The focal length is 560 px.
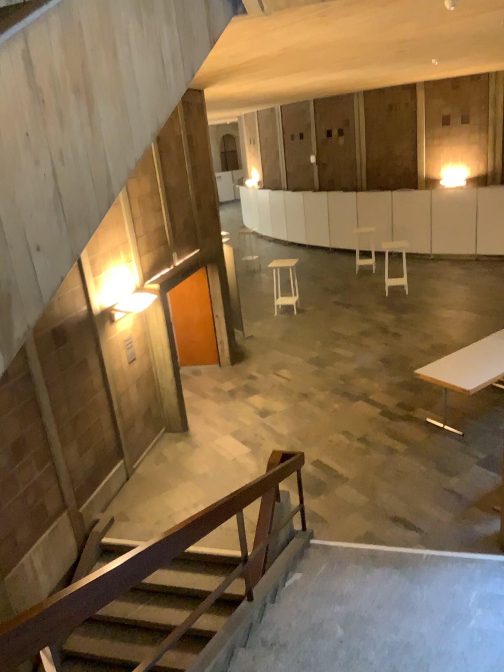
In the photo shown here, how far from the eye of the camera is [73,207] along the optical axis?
2.15m

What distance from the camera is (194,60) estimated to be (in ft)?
11.3

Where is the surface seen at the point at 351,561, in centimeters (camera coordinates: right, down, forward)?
(82, 189, 454)

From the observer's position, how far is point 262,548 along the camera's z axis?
4.12m

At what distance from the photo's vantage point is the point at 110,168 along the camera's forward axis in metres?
2.44

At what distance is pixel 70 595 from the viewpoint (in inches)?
70.6

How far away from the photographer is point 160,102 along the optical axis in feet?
9.50

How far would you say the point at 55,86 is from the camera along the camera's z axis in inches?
80.9

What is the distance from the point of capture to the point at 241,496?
320 cm

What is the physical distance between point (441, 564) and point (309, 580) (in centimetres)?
104

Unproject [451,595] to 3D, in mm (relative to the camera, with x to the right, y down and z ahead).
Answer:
(1423, 1895, 3977)

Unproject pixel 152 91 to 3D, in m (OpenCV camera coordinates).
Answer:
(-0.49, -1.19, 2.82)

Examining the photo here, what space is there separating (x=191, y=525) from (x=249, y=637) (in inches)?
45.7

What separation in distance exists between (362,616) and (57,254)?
309cm

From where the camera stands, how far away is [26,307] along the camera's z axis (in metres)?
1.88

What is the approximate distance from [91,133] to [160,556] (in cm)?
178

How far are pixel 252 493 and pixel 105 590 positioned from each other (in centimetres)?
146
